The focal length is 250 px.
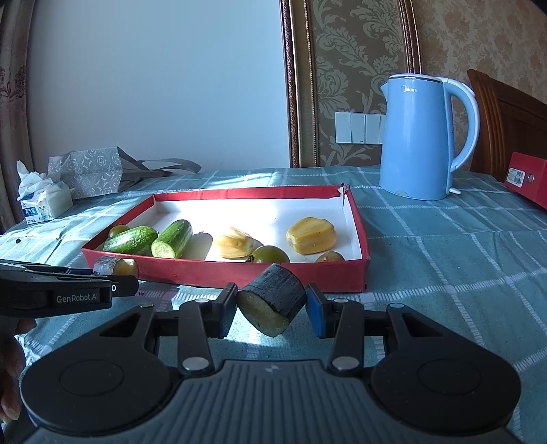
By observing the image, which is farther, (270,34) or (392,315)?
(270,34)

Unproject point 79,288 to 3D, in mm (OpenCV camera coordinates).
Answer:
(-119, 38, 122)

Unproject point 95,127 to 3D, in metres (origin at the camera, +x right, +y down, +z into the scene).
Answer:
(-0.691, -0.391, 0.773)

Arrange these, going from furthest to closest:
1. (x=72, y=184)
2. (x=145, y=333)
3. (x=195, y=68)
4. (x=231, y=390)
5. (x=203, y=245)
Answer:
(x=195, y=68), (x=72, y=184), (x=203, y=245), (x=145, y=333), (x=231, y=390)

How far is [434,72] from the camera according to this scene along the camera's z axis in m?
0.596

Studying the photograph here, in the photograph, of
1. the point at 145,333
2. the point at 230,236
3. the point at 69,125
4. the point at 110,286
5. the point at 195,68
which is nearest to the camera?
the point at 145,333

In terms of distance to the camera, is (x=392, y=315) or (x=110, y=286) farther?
(x=110, y=286)

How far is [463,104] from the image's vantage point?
1.062ft

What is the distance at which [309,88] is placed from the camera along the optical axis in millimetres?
620

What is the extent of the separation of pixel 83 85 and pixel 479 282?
1.260 meters

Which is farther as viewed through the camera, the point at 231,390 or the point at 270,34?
the point at 270,34

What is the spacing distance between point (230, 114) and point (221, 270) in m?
0.634

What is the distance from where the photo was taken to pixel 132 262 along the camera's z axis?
0.208 m

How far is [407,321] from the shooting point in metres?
0.078

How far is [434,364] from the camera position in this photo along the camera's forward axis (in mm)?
49

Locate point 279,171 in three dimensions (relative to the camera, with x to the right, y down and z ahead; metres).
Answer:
(0.019, -0.140, 0.633)

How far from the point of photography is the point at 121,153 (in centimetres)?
53.6

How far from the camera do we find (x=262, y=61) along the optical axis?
63.7 cm

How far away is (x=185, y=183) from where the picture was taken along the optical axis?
58.4cm

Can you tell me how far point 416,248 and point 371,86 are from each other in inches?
21.93

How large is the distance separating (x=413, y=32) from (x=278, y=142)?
570mm

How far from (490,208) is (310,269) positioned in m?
0.423

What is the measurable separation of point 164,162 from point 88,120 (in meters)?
0.525
